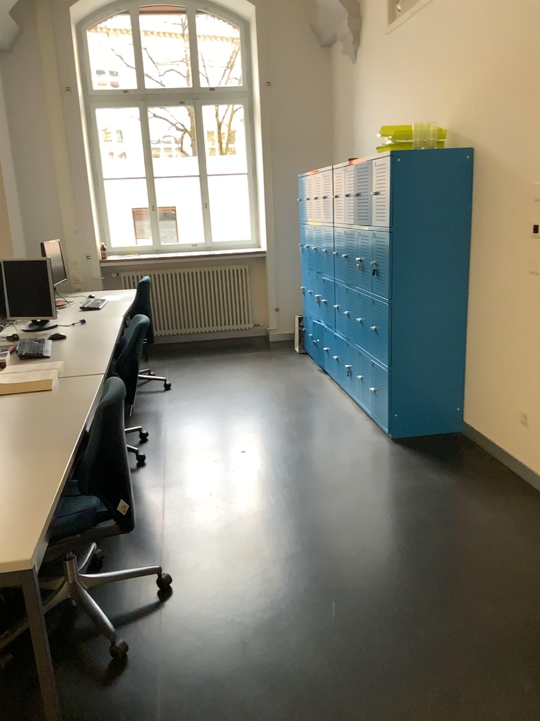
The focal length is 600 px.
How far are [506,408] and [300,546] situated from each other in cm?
145

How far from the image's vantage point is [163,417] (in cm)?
436

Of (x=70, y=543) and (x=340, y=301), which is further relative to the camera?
(x=340, y=301)

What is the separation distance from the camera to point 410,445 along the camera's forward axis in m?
3.70

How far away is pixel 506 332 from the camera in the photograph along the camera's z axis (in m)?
3.25

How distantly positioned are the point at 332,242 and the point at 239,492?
2.13 metres

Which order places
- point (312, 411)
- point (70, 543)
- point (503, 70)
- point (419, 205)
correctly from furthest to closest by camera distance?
point (312, 411) > point (419, 205) > point (503, 70) > point (70, 543)

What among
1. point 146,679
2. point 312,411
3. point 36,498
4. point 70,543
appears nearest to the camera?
point 36,498

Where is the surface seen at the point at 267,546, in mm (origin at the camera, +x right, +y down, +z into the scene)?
(-7, 864, 2672)

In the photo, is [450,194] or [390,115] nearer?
[450,194]

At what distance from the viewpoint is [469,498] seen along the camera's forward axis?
3.01 meters

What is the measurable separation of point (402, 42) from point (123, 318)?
110 inches

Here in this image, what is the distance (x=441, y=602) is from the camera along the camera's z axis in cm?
224

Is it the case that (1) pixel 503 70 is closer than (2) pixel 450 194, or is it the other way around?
(1) pixel 503 70

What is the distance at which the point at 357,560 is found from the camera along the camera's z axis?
2535mm

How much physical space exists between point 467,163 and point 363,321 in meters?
1.17

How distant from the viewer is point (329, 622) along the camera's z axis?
7.10 ft

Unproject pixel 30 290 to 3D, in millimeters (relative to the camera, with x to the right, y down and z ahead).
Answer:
(-1636, -429, 4117)

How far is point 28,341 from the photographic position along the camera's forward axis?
11.5 feet

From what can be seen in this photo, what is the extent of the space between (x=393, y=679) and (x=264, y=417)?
8.19 ft

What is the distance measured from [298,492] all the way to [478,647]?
4.22 feet

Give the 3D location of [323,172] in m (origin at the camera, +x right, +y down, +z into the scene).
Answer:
(0.44, -1.44, 4.77)

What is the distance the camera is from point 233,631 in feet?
7.04
